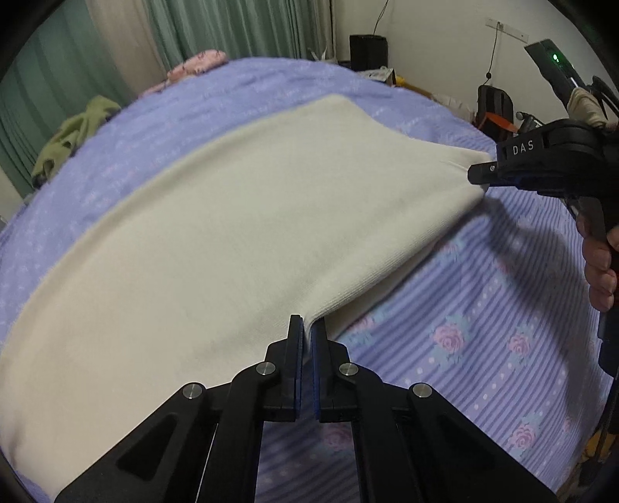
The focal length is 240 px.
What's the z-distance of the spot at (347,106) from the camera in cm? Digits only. 28.0
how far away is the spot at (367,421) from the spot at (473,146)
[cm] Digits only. 36.7
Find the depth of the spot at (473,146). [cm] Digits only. 25.0
